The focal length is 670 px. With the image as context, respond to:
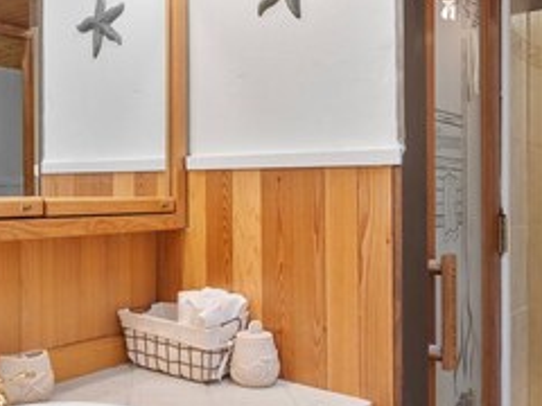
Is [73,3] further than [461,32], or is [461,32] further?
[461,32]

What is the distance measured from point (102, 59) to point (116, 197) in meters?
0.32

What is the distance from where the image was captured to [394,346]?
136 cm

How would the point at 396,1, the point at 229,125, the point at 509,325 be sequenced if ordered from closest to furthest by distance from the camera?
the point at 396,1 → the point at 229,125 → the point at 509,325

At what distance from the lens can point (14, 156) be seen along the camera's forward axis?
4.24 ft

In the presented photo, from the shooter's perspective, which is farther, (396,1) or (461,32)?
(461,32)

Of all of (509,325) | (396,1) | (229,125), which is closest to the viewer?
(396,1)

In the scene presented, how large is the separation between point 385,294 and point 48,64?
33.4 inches

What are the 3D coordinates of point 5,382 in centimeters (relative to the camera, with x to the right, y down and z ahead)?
(-52, 35, 128)

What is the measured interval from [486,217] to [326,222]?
2.15ft

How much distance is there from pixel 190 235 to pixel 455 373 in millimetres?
743

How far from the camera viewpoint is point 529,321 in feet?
7.11

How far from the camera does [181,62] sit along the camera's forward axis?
1626 millimetres

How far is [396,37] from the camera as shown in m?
1.35

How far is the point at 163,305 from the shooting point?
1664mm

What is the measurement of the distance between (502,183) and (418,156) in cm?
64

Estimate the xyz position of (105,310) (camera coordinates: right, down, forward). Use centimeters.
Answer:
(-40, 26, 159)

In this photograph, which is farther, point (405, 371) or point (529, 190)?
point (529, 190)

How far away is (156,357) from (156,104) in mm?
603

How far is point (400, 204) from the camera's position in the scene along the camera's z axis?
4.45 ft

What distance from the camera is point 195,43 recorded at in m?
1.63

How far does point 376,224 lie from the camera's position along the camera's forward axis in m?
1.37

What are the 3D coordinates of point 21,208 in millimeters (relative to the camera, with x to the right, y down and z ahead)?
(-490, 11, 1267)
